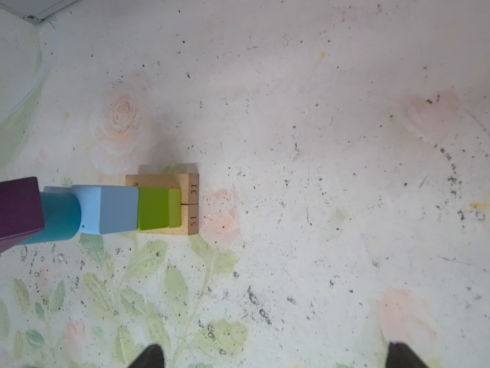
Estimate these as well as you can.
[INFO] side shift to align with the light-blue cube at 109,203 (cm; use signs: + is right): -11
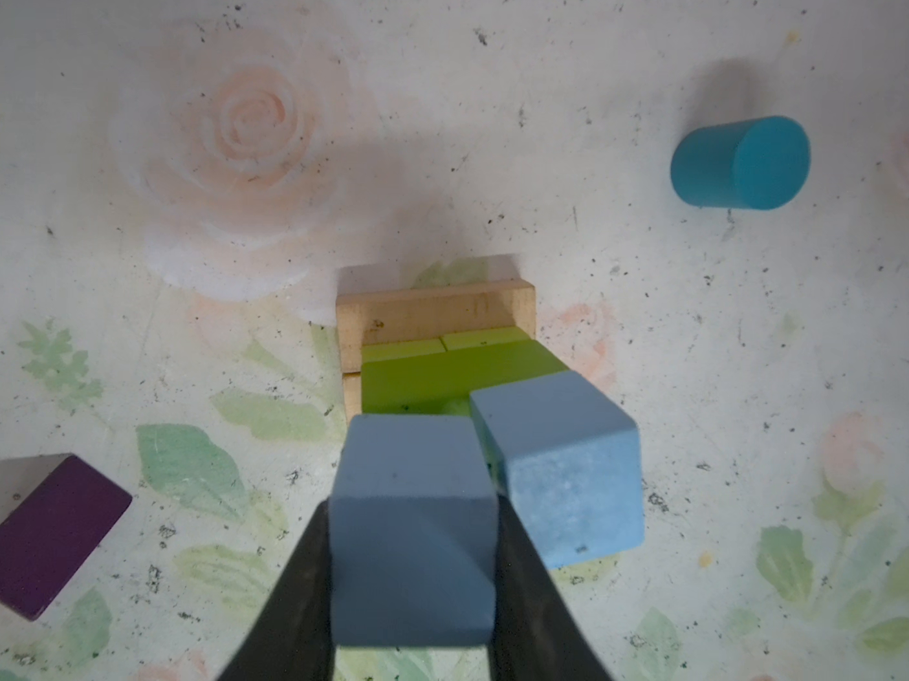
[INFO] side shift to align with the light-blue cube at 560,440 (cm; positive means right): 3
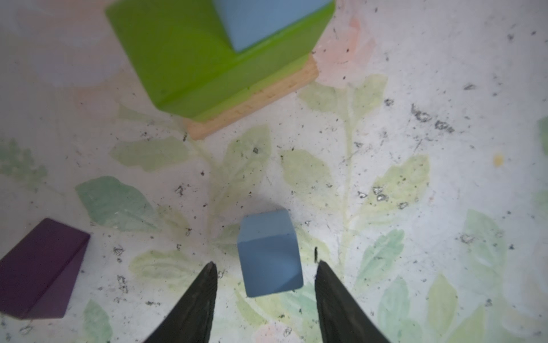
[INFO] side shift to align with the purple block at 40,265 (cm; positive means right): -12
